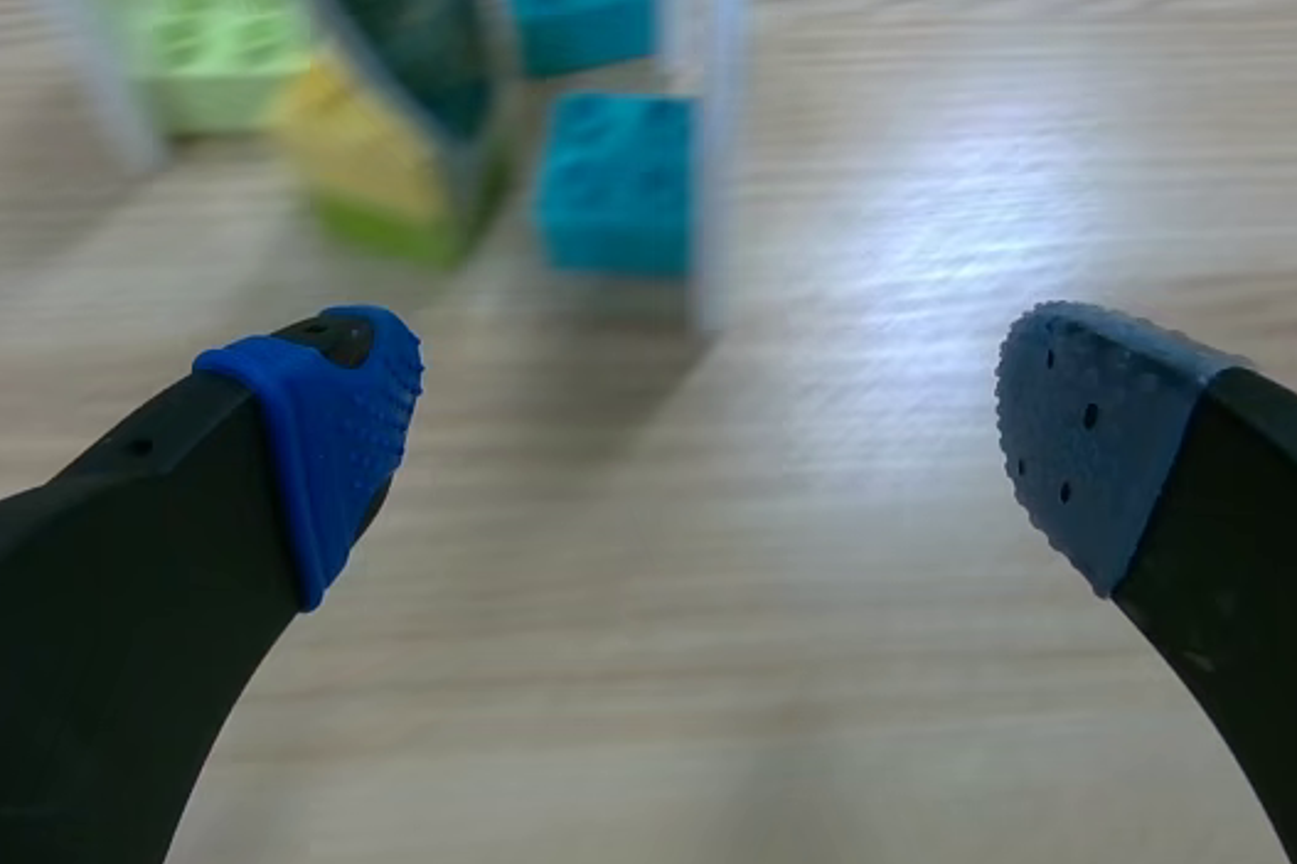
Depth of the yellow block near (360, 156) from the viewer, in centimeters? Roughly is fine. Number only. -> 19
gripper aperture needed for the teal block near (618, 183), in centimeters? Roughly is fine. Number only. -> 3
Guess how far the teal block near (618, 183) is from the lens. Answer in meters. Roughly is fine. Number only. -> 0.19
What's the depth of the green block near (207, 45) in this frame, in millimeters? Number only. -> 210
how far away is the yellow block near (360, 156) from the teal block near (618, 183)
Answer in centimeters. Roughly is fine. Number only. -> 5
